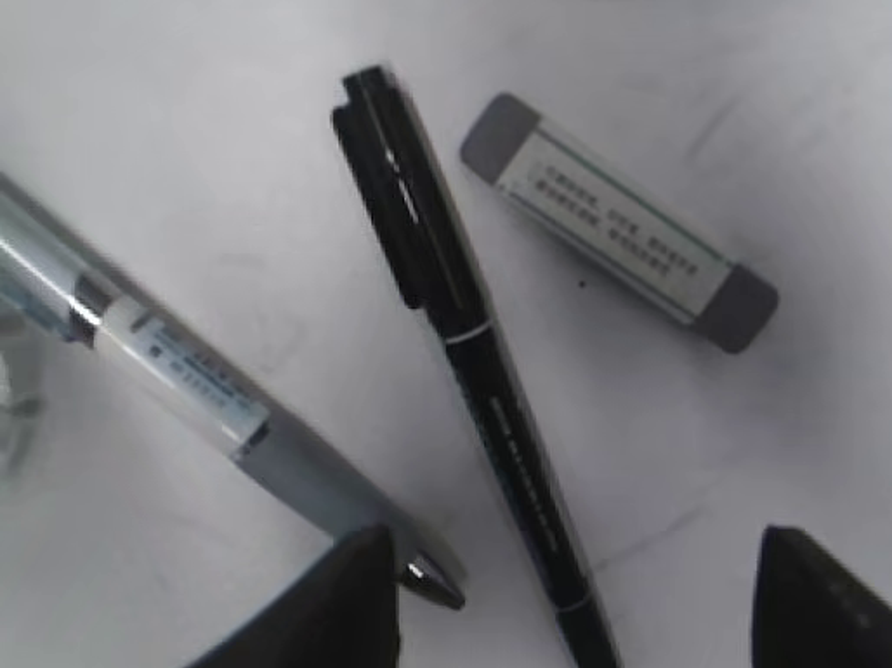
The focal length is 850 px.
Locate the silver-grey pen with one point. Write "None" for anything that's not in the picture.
209,410
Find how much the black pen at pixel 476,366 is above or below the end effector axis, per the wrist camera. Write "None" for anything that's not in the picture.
Estimate: 14 mm up.
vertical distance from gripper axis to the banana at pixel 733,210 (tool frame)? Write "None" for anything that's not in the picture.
None
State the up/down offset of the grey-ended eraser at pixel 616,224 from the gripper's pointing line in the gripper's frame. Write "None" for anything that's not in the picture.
Jog 40 mm up.
